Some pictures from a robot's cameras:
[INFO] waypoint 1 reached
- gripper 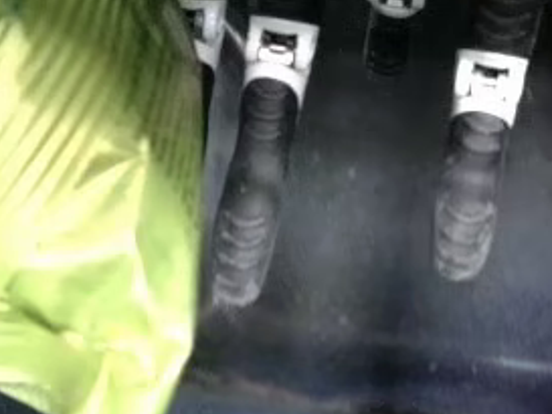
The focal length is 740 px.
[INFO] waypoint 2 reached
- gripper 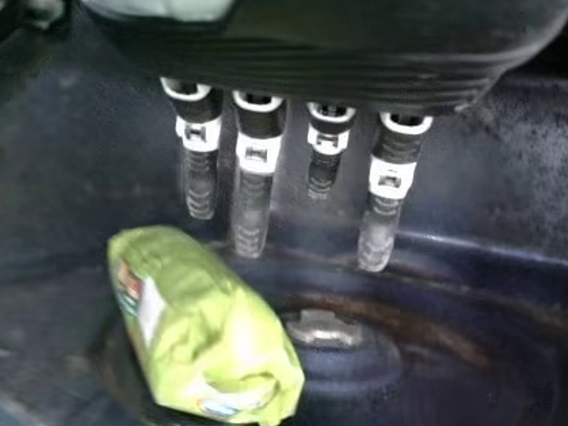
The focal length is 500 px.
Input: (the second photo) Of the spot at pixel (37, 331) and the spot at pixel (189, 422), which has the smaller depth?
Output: the spot at pixel (189, 422)
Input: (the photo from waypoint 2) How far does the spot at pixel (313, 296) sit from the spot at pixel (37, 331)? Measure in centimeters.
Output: approx. 18.1 centimeters
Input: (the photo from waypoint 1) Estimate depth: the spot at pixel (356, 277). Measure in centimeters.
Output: approx. 33.3 centimeters
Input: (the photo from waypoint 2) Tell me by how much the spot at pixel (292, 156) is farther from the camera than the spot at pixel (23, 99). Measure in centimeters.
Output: approx. 15.7 centimeters
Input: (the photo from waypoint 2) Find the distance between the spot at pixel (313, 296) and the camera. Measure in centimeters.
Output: approx. 33.0 centimeters
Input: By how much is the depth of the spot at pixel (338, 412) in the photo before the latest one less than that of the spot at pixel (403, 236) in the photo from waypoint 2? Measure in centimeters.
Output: 7.8 centimeters
